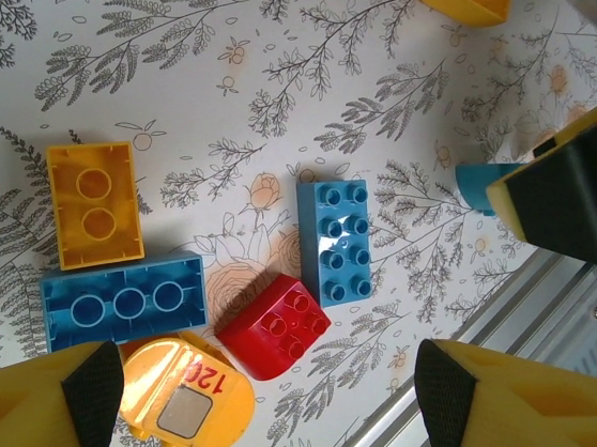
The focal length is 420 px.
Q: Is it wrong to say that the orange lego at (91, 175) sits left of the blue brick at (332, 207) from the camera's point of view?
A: no
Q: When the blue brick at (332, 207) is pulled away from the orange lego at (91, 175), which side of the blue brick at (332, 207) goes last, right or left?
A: left
